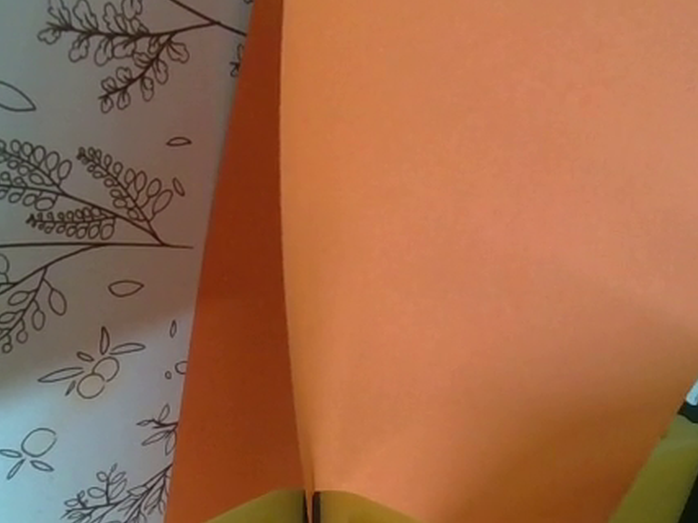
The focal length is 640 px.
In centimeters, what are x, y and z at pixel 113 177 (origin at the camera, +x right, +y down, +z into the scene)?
(-3.9, -1.4, 10.3)

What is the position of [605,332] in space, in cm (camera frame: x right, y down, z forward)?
(5.1, 1.4, 13.1)

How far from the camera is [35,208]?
3.73 inches

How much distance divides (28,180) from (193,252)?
0.113 feet

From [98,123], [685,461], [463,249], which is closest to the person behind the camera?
[98,123]

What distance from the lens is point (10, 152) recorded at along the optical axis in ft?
0.295

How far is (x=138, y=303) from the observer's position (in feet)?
0.372

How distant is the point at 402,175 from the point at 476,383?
45mm

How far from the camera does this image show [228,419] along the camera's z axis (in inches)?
5.06

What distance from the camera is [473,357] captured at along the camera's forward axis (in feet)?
0.413

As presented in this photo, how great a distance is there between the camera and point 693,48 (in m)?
0.116

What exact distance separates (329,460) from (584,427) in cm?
5.9

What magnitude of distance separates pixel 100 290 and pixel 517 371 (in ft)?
0.267

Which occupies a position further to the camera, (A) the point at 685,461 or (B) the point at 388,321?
(A) the point at 685,461

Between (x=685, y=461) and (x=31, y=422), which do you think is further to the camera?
(x=685, y=461)

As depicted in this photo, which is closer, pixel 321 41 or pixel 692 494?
pixel 321 41

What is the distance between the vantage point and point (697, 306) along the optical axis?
0.431ft

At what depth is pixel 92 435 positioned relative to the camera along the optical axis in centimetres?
11.4

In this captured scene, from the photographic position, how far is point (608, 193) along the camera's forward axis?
12.3 centimetres

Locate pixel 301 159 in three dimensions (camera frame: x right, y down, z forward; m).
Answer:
(-0.008, -0.018, 0.111)

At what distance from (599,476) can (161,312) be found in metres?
0.100

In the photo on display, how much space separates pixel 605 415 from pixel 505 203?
0.053m

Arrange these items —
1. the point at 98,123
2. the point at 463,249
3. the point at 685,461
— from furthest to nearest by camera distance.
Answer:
1. the point at 685,461
2. the point at 463,249
3. the point at 98,123
